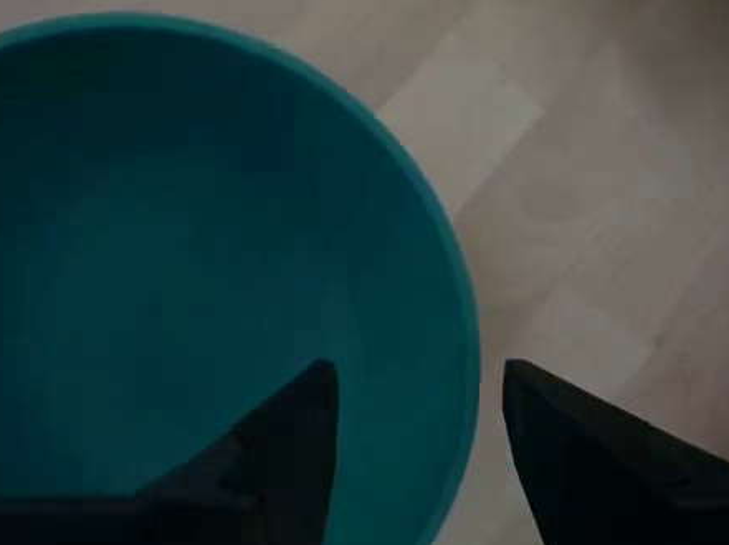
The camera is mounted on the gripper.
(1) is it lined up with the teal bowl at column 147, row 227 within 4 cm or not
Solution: No
